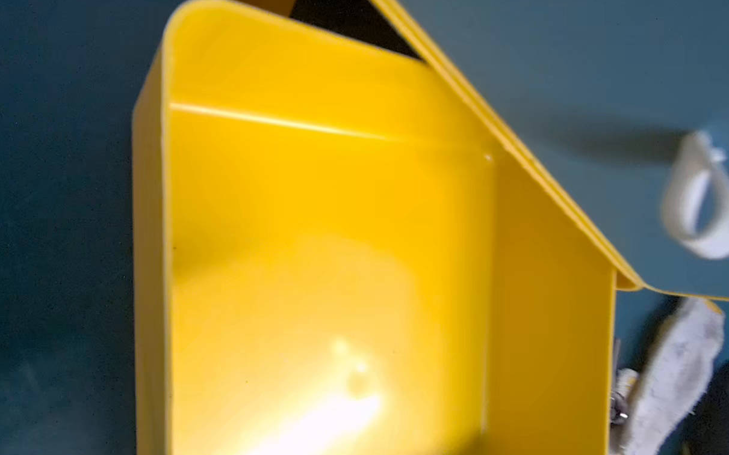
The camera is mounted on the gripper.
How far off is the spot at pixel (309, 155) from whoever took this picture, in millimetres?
159
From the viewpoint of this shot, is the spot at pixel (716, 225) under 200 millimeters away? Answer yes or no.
Yes.
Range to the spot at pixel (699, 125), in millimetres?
105
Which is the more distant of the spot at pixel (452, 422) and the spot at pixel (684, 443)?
spot at pixel (684, 443)
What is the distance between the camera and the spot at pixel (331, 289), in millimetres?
167
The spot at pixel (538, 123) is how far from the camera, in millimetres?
115
